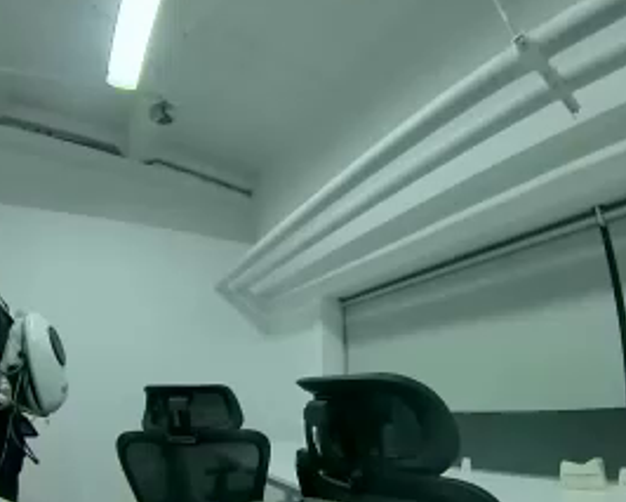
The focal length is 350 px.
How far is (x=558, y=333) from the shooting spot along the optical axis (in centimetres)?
130.4

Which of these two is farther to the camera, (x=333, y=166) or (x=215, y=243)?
(x=215, y=243)

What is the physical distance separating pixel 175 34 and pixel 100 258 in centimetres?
162.2

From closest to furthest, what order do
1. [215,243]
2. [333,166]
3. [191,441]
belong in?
1. [191,441]
2. [333,166]
3. [215,243]

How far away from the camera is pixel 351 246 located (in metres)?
2.17

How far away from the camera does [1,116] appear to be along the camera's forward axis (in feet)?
7.69

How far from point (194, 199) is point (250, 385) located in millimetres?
1722

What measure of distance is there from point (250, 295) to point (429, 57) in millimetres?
2235

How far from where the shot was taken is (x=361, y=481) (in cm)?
45.7

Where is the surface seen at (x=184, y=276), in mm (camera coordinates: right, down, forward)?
(-1042, 187, 2807)

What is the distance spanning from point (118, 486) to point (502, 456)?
91.70 inches

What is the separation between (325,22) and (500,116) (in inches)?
56.15

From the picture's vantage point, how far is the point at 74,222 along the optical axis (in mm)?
2450

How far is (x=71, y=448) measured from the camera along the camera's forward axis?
1.80m

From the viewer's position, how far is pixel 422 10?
197.7 cm

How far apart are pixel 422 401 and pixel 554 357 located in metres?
1.22

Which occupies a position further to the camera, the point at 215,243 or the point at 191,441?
the point at 215,243

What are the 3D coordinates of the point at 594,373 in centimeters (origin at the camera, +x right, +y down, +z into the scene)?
(112.1, 42.7, 113.8)

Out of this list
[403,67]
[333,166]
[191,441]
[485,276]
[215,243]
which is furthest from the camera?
[215,243]

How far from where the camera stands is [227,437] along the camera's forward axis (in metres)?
0.97

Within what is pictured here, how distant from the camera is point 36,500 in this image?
1.52m

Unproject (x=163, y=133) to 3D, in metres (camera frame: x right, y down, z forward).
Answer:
(-1.262, -1.047, 2.966)

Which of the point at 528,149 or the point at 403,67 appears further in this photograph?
the point at 403,67
